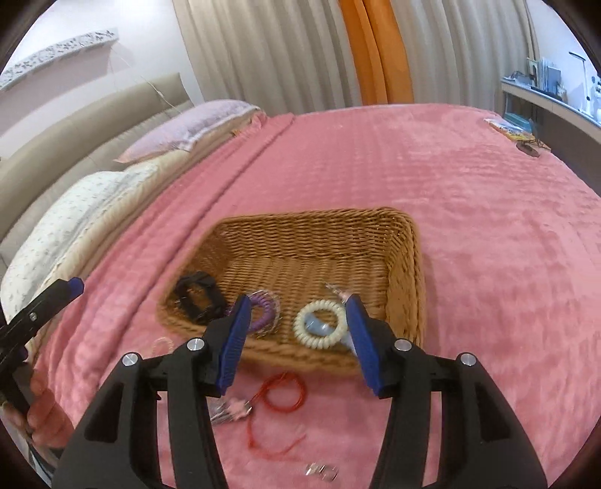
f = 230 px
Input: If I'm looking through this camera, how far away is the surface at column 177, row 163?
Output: 26.4 inches
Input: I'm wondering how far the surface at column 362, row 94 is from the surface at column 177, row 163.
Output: 58.7 inches
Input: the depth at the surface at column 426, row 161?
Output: 17.5 inches
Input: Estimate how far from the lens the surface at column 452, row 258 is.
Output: 9.7 inches
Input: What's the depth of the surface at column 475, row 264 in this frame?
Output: 9.0 inches
